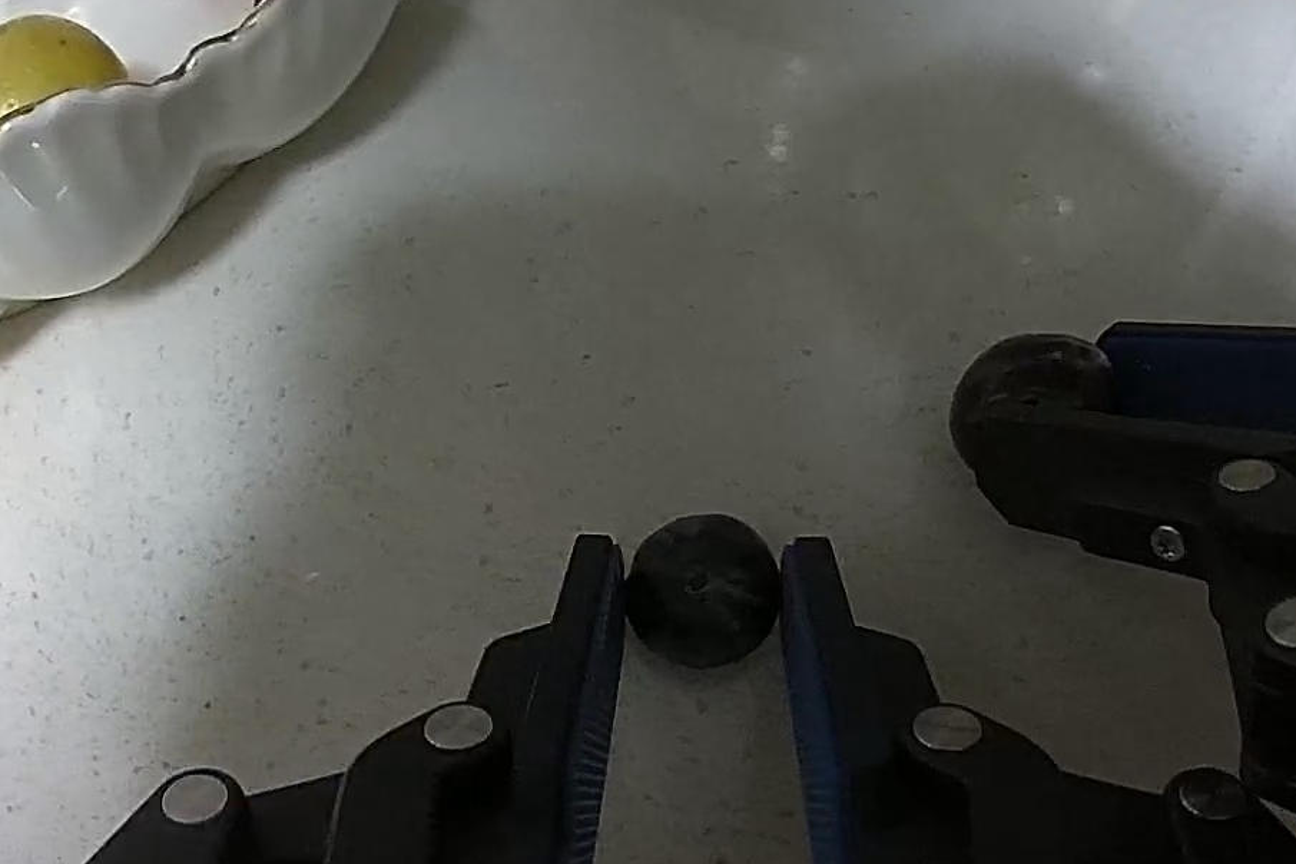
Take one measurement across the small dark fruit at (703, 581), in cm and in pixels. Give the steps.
Actual span: about 2.3 cm
Edge pixels: (703, 513), (703, 669)
Span in pixels = 669 - 513 = 156 px
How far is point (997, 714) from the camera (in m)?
0.12
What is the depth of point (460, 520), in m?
0.14
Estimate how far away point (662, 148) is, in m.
0.19
